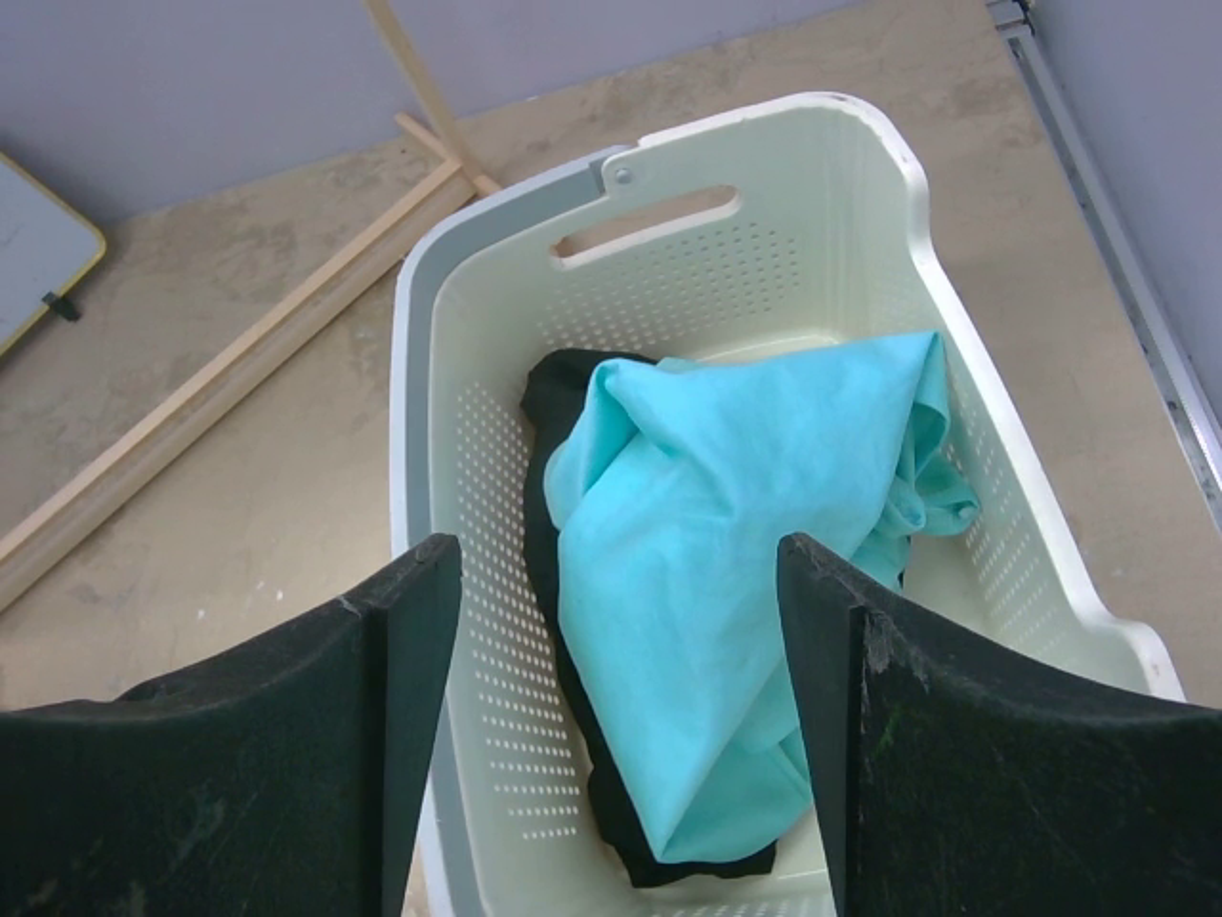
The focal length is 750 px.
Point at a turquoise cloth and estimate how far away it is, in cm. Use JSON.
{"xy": [690, 463], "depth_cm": 34.4}
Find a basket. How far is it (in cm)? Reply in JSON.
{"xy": [812, 256], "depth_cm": 45.8}
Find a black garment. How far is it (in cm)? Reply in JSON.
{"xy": [554, 400], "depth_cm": 47.7}
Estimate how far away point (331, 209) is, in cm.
73.7
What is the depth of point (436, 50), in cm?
68.3
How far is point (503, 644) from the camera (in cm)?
39.3
